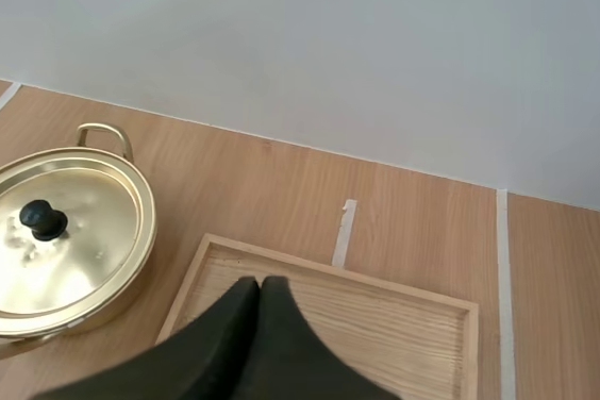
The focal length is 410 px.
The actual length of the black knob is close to 33mm.
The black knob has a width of 23mm.
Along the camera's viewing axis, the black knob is 316mm out.
